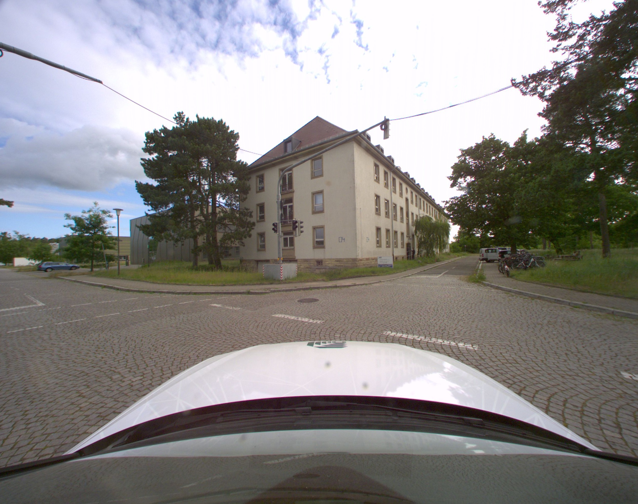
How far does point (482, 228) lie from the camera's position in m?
23.5

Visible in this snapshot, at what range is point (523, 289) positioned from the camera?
8821 mm

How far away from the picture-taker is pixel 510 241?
2214 centimetres

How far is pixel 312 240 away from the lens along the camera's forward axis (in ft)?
79.5

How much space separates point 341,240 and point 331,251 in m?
1.49

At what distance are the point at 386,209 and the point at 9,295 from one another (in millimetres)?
29261

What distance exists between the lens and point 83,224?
2522 cm

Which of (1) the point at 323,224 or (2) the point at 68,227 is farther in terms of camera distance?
(2) the point at 68,227

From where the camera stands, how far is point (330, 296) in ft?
28.8

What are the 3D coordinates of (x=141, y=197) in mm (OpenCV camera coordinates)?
(-17364, -4984, 22727)

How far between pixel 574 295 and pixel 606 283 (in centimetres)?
221

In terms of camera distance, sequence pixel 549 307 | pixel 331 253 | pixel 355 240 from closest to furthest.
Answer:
1. pixel 549 307
2. pixel 355 240
3. pixel 331 253

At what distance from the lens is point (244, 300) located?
8.61 metres

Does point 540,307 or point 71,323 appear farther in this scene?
point 540,307

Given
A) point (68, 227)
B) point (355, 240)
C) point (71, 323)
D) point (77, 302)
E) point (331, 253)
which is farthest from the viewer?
point (68, 227)

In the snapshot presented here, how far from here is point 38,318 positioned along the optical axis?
634cm

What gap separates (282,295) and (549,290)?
9.77 meters

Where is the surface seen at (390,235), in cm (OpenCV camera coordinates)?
(804, -181, 2873)

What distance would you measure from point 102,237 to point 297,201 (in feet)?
70.4

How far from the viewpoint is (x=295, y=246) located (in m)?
25.4

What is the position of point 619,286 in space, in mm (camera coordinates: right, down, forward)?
(9736, 1178, 7844)

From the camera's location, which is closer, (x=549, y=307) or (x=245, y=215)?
(x=549, y=307)

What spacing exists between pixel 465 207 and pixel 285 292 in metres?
22.7
